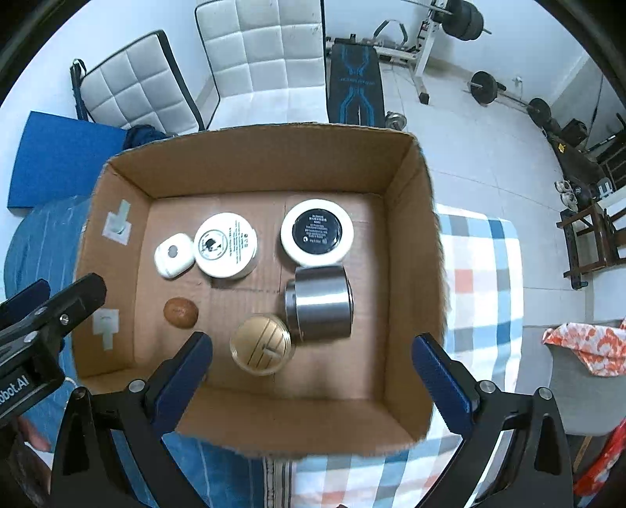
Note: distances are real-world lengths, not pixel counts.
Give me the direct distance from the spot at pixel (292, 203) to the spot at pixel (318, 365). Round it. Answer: Approx. 18 centimetres.
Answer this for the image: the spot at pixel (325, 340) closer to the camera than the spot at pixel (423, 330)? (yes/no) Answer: No.
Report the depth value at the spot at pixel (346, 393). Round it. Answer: Approx. 23 centimetres.
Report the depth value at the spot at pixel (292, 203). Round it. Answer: Approx. 27 centimetres.
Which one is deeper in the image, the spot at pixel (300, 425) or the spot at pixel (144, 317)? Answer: The spot at pixel (144, 317).
